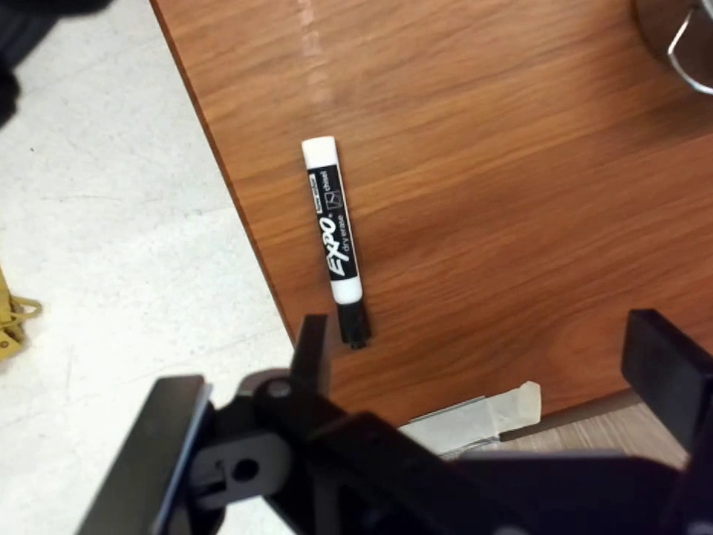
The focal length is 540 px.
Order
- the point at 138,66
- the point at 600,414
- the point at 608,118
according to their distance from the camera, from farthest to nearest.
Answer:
the point at 138,66
the point at 600,414
the point at 608,118

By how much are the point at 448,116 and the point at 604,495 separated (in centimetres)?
24.3

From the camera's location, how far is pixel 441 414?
32.0 centimetres

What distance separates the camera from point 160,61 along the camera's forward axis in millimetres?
1027

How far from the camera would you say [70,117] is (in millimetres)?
1064

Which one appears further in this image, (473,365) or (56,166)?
(56,166)

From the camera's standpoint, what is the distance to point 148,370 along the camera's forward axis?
1.126 m

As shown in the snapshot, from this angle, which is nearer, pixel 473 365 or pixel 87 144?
pixel 473 365

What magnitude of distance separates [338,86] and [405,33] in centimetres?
4.5

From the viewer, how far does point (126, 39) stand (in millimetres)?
1026

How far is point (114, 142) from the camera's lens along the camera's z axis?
1063mm

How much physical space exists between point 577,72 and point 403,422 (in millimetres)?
219

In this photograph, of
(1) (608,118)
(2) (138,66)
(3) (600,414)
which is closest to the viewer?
(1) (608,118)

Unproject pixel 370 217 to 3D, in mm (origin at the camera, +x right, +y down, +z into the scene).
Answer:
(8, -28, 306)

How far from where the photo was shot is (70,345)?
1136 mm

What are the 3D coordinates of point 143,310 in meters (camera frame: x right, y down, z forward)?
(-0.423, 0.087, 1.110)

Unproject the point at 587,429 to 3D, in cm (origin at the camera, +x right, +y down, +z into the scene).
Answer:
(13.2, 9.3, 30.5)

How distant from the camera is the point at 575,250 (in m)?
0.299

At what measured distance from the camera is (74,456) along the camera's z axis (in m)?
1.176

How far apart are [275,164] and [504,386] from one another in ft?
0.603

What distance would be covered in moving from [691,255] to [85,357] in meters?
1.136

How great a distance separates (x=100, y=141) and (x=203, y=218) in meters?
0.241

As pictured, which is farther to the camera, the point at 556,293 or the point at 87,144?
the point at 87,144
